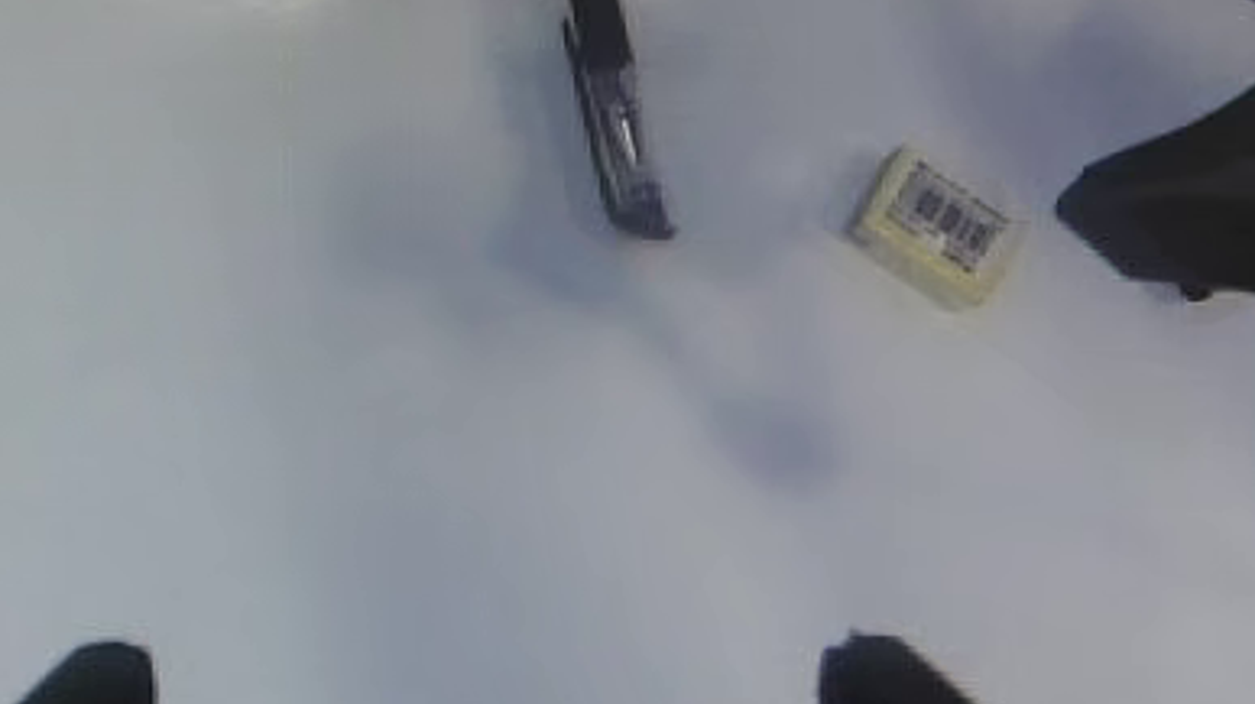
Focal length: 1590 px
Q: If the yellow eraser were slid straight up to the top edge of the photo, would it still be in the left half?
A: No
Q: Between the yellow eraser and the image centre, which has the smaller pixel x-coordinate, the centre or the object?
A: The centre
